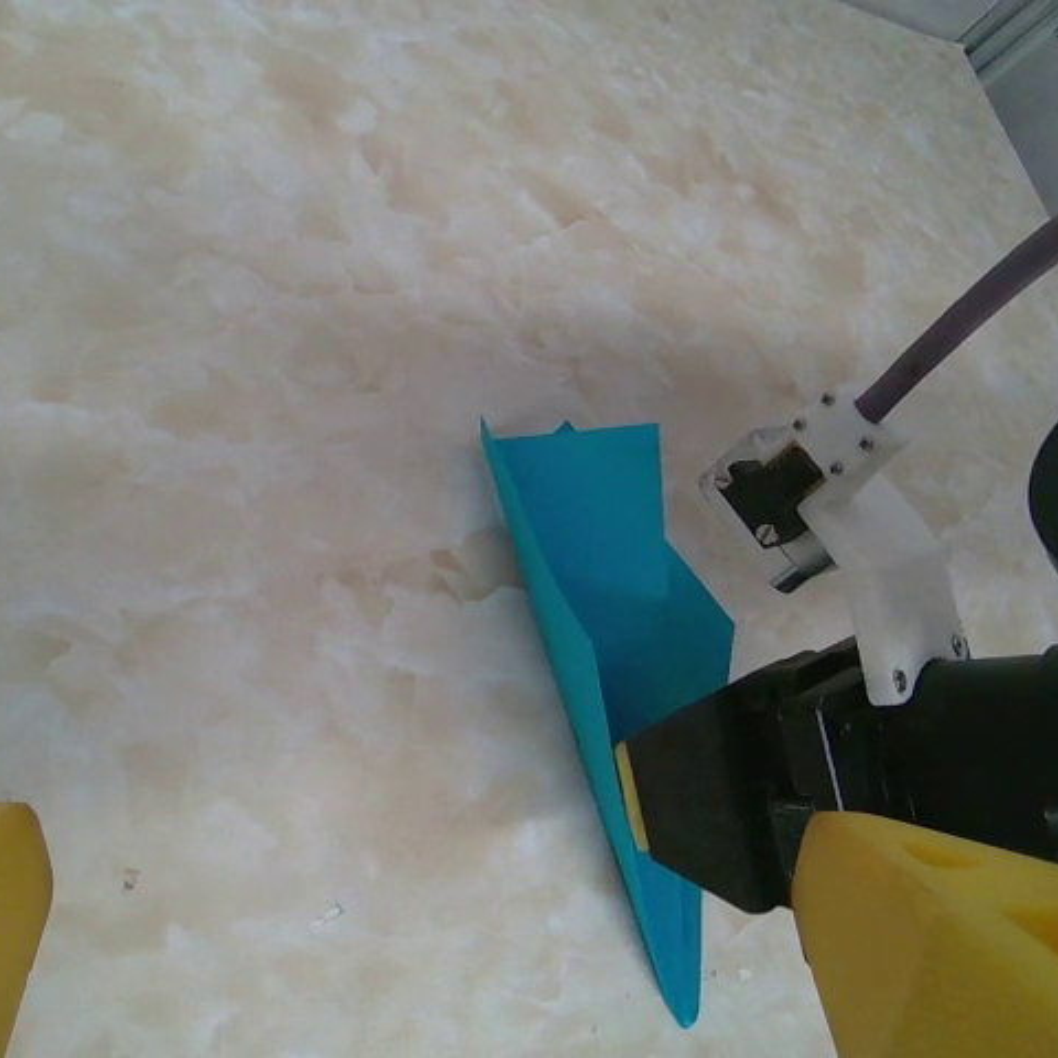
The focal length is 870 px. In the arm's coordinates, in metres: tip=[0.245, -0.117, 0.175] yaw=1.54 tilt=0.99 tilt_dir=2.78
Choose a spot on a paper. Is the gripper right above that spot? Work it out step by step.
Paper: pixel (638, 638)
Where the gripper would land: (140, 913)
Offset right in the picture ≈ 0.156 m
Offset up in the picture ≈ 0.095 m
Picture right, in the arm's axes = (cos(yaw), sin(yaw)) = (cos(1.54), sin(1.54)) = (0.031, 1.000)
Picture up, in the arm's axes = (-sin(yaw), cos(yaw)) = (-1.000, 0.031)
Move = offset right × picture right + offset up × picture up = 0.156 × (0.031, 1.000) + 0.095 × (-1.000, 0.031) = (-0.090, 0.159) m
Target = tip + move = (0.245, -0.117) + (-0.090, 0.159) = (0.155, 0.042) m
Distance to move = √((-0.090)² + 0.159²) = 0.183 m
Lined up (within 0.02 m)? 0.183 ≥ 0.02, so no
